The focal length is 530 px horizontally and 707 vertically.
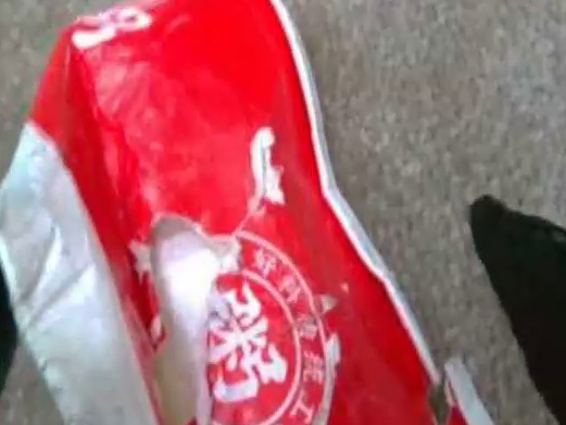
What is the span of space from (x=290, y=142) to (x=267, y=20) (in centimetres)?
2.9

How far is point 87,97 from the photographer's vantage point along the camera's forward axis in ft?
0.40

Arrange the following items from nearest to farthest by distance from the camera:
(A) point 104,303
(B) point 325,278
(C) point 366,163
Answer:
(A) point 104,303 → (B) point 325,278 → (C) point 366,163

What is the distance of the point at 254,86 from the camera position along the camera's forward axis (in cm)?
13.4

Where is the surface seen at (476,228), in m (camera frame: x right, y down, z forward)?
(0.044, 0.003, 0.128)

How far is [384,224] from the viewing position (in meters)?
0.15

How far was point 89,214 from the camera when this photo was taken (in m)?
0.11

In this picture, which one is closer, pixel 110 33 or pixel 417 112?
pixel 110 33

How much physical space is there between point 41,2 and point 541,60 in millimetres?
152

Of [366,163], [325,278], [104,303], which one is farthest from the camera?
[366,163]

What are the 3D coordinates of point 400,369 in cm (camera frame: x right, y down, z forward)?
(2.8, 2.8, 13.1)

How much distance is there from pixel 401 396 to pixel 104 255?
0.239 ft

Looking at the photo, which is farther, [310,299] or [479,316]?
[479,316]

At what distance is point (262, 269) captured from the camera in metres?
0.12

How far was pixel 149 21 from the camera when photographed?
13.4cm

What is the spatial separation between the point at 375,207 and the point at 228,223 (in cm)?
4.9

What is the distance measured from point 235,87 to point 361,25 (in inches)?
1.90

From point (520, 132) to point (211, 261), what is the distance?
9.1 cm

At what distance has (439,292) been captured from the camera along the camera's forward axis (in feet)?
0.48

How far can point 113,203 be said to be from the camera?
11.6cm

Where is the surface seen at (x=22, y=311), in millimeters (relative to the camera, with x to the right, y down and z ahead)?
(-51, 15, 99)

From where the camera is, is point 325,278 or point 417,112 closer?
point 325,278

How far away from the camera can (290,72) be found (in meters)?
0.14
